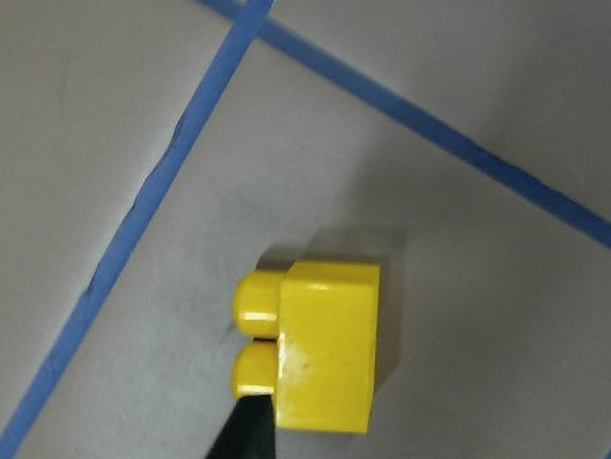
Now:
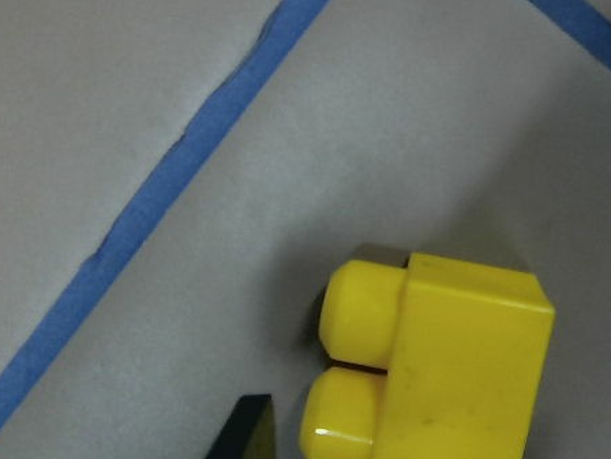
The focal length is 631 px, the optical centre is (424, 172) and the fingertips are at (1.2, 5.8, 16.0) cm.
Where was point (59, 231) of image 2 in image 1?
[61, 276]
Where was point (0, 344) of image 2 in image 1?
[33, 355]
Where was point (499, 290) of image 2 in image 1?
[342, 278]
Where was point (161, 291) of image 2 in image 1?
[135, 305]
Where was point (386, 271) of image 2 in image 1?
[271, 276]
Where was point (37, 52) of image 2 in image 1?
[32, 163]
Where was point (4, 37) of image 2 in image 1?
[10, 156]
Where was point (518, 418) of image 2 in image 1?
[364, 356]
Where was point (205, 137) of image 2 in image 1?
[148, 204]
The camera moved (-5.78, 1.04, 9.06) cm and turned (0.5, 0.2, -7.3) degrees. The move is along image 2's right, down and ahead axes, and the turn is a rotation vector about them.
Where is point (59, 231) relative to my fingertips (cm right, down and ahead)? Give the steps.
Match in image 1: (61, 276)
Lens distortion: small, but there's too little parallax to triangulate reliably
Depth ≈ 17.8 cm
Right of the camera = (x - centre x) × depth / focal length = (59 - 424) × 17.8 / 631 = -10.3 cm
Down from the camera = (y - centre y) × depth / focal length = (231 - 172) × 17.8 / 631 = 1.7 cm
Offset = (right, down, depth) - fingertips = (-10.3, 1.7, 17.8) - (1.2, 5.8, 16.0) = (-11.5, -4.1, 1.8) cm
Would the fingertips close on that exact spot? no
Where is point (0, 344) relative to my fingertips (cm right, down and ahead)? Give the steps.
Match in image 1: (33, 355)
Lens distortion: small
Without the rotation = (33, 355) rotated by (-0.5, -0.2, 7.3) degrees = (9, 310)
Shift in y = 310 - 344 = -34 px
Pixels from centre = 310 - 172 = 138 px
Depth = (focal length × move down - pixels from centre × move ahead) / shift = (631 × 1.04 - 138 × 9.06) / (-34) = (656.24 - 1250.28) / (-34) = -594.04 / (-34) = 17.5 cm
Right of the camera = (x - centre x) × depth / focal length = (0 - 424) × 17.5 / 631 = -11.8 cm
Down from the camera = (y - centre y) × depth / focal length = (344 - 172) × 17.5 / 631 = 4.8 cm
Offset = (right, down, depth) - fingertips = (-11.8, 4.8, 17.5) - (1.2, 5.8, 16.0) = (-13.0, -1.0, 1.5) cm
Would the fingertips close on that exact spot? no
